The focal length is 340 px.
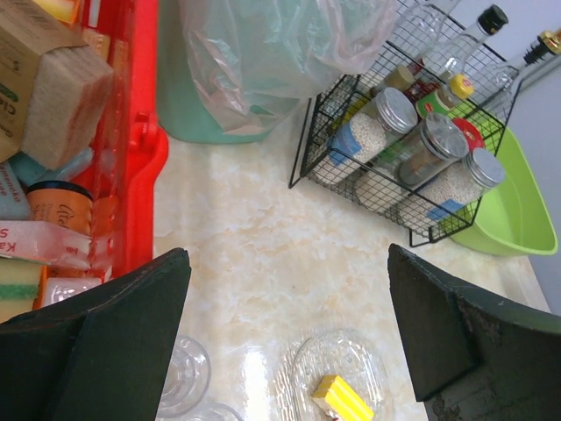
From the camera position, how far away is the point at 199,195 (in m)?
0.45

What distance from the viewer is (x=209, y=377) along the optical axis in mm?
361

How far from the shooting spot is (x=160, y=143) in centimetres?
17.2

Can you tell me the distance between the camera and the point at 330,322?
0.46 meters

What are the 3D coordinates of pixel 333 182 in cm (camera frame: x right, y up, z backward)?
(7.0, 4.1, -49.8)

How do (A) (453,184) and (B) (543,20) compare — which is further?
(B) (543,20)

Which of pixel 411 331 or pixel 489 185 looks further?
pixel 489 185

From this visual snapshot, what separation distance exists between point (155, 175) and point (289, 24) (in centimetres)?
19.3

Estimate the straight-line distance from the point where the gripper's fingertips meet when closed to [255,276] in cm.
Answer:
29.6

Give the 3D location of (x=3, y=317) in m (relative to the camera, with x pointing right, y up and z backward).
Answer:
(-0.150, -0.057, -0.180)

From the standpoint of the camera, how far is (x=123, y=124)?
0.642ft

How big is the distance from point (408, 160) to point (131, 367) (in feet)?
1.40

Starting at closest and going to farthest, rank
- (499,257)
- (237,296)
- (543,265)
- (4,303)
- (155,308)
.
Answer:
(155,308)
(4,303)
(237,296)
(499,257)
(543,265)

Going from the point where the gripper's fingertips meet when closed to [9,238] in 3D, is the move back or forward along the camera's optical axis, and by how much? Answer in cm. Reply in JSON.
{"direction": "forward", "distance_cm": 6.4}

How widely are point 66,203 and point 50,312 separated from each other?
0.27 metres

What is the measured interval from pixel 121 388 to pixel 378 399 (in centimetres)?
43.6

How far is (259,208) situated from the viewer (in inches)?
18.96

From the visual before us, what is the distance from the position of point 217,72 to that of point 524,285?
0.74 metres

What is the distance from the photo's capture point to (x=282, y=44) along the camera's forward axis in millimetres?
294

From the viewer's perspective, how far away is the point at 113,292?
9.4 cm

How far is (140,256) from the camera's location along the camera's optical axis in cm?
14.8

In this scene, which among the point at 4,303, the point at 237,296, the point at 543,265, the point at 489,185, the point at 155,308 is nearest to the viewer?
the point at 155,308

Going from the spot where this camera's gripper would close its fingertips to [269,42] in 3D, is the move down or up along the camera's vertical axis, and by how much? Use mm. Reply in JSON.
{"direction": "up", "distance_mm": 164}

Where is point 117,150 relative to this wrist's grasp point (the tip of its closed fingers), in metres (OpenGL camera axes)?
(-0.097, 0.054, -0.047)

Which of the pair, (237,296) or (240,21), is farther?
(237,296)

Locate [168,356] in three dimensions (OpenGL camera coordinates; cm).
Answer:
(-4.2, -5.3, -12.4)

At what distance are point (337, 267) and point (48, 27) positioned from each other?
1.377ft
